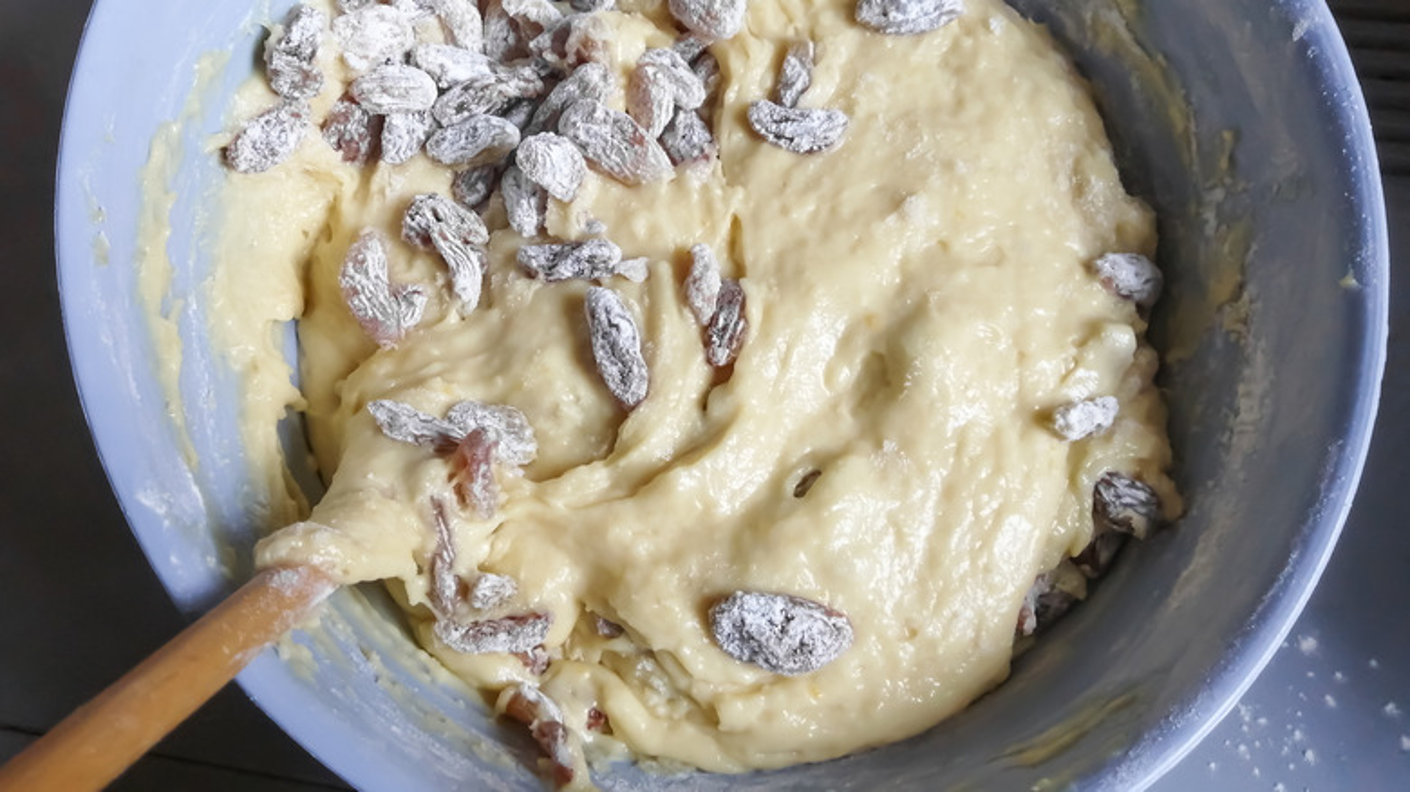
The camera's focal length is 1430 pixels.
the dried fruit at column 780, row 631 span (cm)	2.1
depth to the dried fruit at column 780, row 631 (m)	0.213
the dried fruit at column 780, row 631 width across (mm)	11
